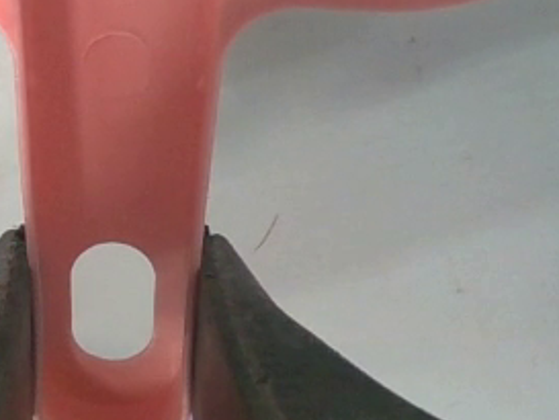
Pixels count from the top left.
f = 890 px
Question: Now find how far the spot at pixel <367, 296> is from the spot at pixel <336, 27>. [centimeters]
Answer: Around 9 cm.

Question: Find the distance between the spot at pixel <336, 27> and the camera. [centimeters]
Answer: About 17 cm.

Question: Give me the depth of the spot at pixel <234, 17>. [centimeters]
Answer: 11 cm, roughly.

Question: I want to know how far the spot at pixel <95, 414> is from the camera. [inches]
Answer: Somewhere near 5 in.

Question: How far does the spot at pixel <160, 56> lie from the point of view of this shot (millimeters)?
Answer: About 113 mm.

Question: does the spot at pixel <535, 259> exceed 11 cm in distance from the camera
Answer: yes

